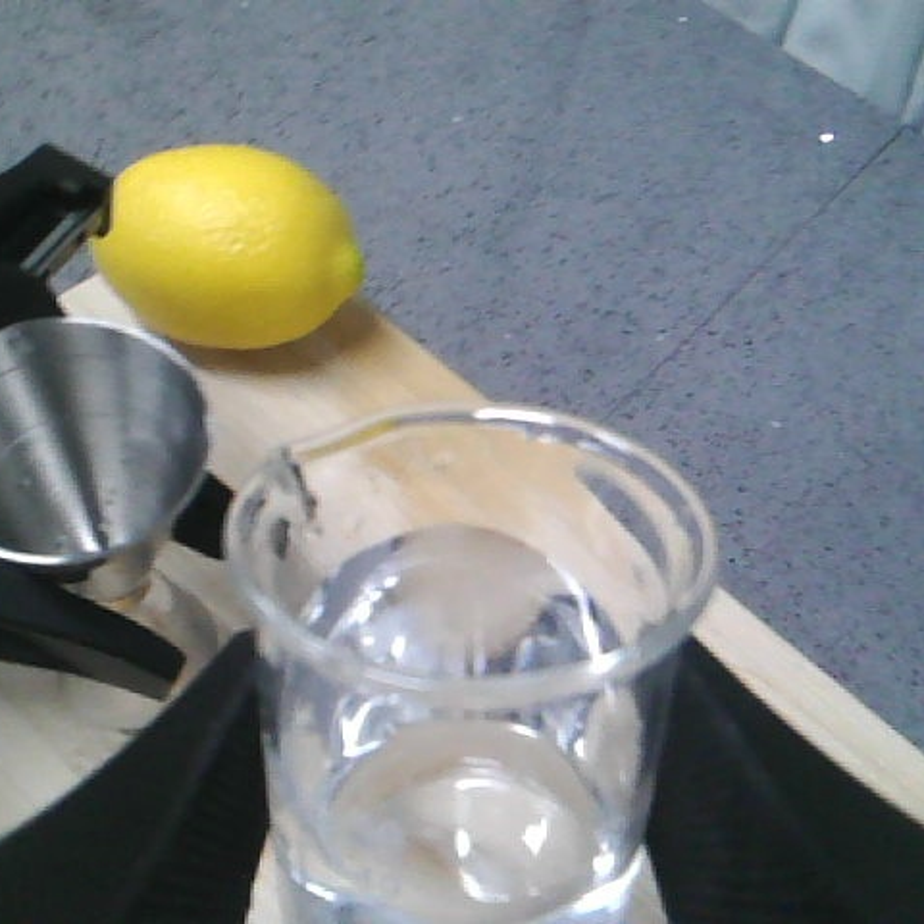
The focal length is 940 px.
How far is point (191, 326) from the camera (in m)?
0.29
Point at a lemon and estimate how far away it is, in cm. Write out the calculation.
Location: (230, 249)
Edge pixels: (227, 145), (227, 347)
Apparent span = 347 - 145 = 202 px
Actual span ≈ 6.2 cm
Distance = focal length * actual span / apparent span = 940 * 6.2 / 202 = 28.9 cm
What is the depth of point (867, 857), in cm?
6.9
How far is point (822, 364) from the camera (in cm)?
39.9
